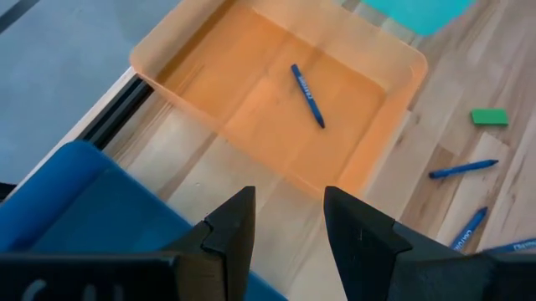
> which direction should the robot hand go, and how much, to face the orange bin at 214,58 straight on
A. right 8.0cm / down 5.2cm
B. left 8.0cm / up 5.2cm
C. left 8.0cm / down 5.2cm
D. right 8.0cm / up 5.2cm
B
> Which side would I find the blue crayon at 444,172 on relative to my fingers, left or right?
A. right
B. left
A
> From the tips of the fingers, how far forward along the approach axis is the blue crayon at 444,172?
A. 11.3cm
B. 19.1cm
B
